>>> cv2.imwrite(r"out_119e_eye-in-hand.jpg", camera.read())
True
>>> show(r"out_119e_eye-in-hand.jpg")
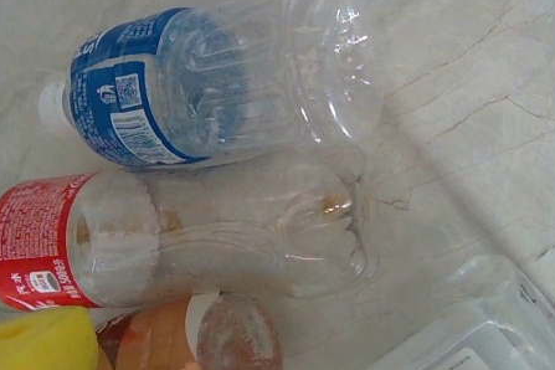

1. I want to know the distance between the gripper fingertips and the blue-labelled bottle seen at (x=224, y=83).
4.0 in
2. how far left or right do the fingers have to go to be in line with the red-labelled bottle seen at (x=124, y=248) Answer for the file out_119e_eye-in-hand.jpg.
left by 3.4 in
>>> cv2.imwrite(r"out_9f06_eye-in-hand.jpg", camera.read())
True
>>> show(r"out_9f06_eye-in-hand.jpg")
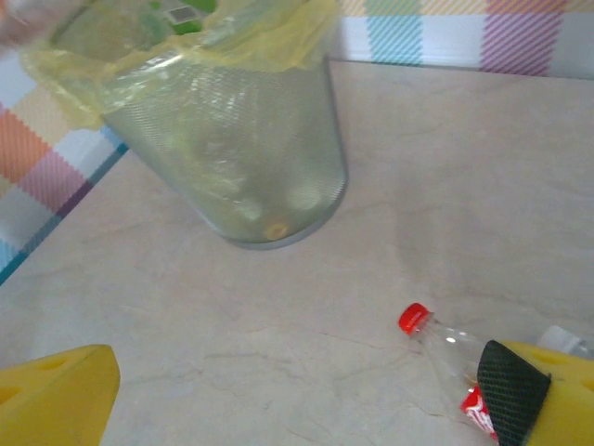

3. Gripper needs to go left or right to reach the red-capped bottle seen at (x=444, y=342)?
right
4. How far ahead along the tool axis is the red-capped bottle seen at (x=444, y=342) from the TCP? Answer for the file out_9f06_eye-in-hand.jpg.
7.7 in
